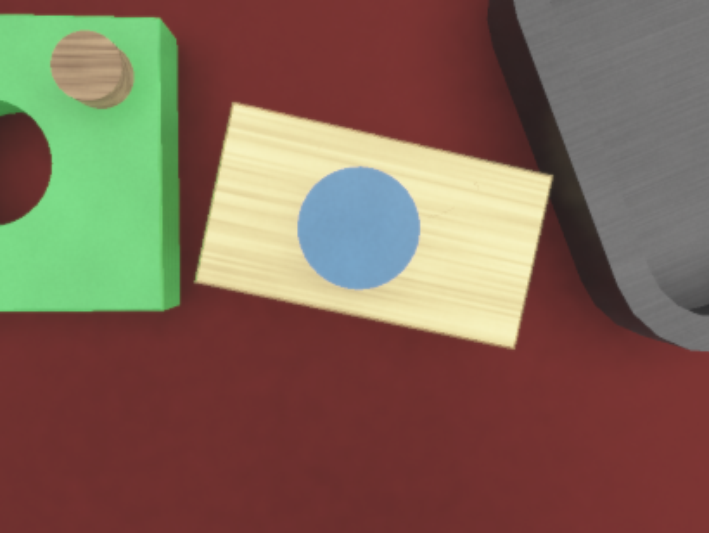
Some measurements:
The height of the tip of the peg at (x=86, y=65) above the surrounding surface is 10 millimetres.
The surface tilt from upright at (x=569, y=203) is 0 degrees.
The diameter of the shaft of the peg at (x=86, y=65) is 13 millimetres.
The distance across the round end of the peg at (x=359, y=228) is 18 millimetres.
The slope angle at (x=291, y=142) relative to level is 0 degrees.
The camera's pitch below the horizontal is 88 degrees.
